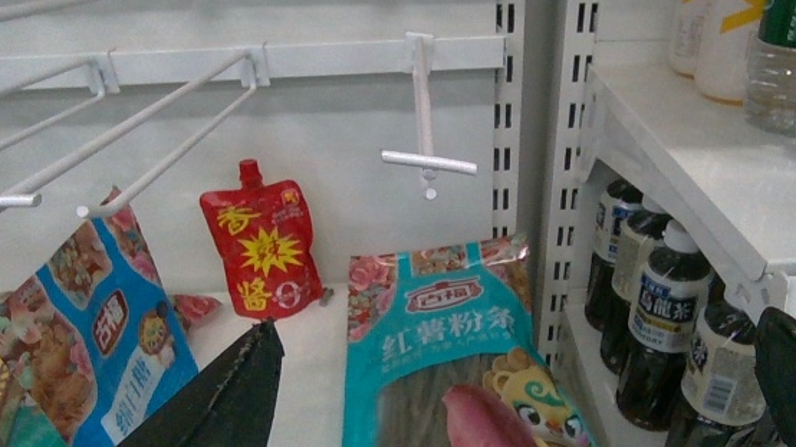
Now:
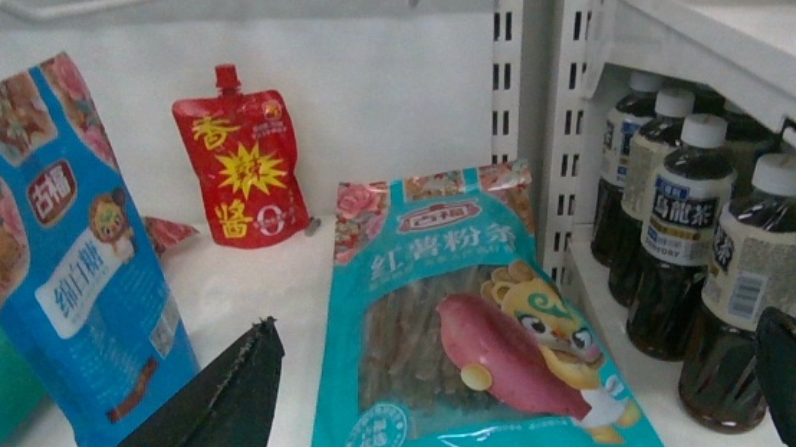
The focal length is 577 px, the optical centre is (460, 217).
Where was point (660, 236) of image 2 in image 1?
[645, 326]
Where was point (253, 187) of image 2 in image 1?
[272, 266]
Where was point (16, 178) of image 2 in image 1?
[84, 320]
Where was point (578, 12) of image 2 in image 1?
[572, 103]
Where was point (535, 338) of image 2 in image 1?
[530, 430]
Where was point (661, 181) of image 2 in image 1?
[646, 278]
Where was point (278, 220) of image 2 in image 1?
[294, 294]
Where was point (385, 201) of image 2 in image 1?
[394, 274]
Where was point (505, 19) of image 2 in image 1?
[504, 109]
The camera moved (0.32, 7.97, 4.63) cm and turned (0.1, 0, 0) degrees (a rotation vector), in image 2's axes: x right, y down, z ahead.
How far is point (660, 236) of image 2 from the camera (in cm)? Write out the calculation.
Same point in image 1: (645, 326)
Lens distortion: small
With the camera's turn undone = (645, 326) rotated by (-0.1, 0, 0) degrees = (645, 327)
Parallax in y = 327 - 236 = 91 px
Pixels from centre = 327 - 217 = 110 px
Depth = (focal length · move down - pixels from centre · move ahead) / parallax = (577 · 7.97 - 110 · 4.63) / 91 = (4598.69 - 509.3) / 91 = 4089.39 / 91 = 44.9 cm
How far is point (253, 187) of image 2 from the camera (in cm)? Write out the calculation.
Same point in image 1: (272, 266)
Lens distortion: small
With the camera's turn undone = (272, 266) rotated by (-0.1, 0, 0) degrees = (272, 267)
Parallax in y = 267 - 187 = 80 px
Pixels from centre = 267 - 217 = 50 px
Depth = (focal length · move down - pixels from centre · move ahead) / parallax = (577 · 7.97 - 50 · 4.63) / 80 = (4598.69 - 231.5) / 80 = 4367.19 / 80 = 54.6 cm
